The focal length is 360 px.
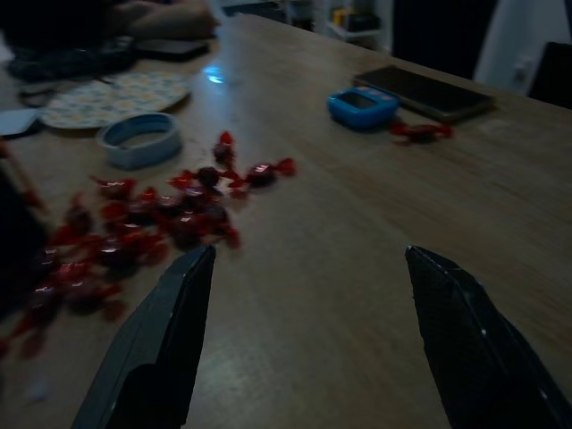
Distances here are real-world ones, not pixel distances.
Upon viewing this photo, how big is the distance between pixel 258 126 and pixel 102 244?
209 mm

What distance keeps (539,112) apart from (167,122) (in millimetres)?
382

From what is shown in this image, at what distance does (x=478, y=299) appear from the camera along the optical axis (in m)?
0.077

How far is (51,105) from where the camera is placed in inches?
18.11

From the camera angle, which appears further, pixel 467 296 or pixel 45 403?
pixel 45 403

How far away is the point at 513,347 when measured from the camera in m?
0.067

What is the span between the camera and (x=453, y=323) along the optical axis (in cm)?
7.9

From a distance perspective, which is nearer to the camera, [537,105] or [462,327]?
[462,327]

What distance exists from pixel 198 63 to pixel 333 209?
441mm

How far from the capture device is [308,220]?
258 millimetres

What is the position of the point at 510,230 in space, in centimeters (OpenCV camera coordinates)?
(14.7, 0.9, 23.2)

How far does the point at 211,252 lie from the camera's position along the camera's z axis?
10.4 centimetres

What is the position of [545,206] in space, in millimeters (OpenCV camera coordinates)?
(182, -7, 248)

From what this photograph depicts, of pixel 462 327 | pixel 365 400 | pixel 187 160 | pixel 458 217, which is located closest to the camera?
pixel 462 327

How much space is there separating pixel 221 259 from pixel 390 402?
0.128 m

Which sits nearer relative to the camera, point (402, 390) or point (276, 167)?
point (402, 390)

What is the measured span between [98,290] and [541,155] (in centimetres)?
34.9

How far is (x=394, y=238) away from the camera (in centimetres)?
23.6

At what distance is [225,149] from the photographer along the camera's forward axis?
329mm

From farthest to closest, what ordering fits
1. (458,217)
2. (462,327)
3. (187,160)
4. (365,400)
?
(187,160)
(458,217)
(365,400)
(462,327)

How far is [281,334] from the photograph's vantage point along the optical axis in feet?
0.613

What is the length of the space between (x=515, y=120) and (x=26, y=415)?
43.4cm

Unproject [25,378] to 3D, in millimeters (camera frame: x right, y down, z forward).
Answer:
(-129, 80, 178)
